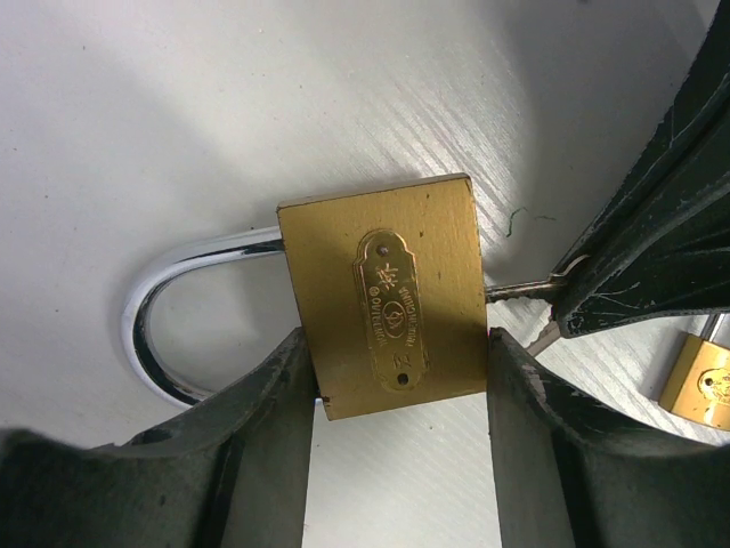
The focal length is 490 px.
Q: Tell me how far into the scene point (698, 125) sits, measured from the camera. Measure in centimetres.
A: That's 11.2 cm.
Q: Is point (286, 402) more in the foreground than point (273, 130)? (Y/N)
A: Y.
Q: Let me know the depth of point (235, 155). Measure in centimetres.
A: Looks like 13.9 cm.
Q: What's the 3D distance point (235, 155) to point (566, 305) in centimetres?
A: Best guess: 10.3 cm.
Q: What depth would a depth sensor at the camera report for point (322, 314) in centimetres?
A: Maybe 13.0 cm.
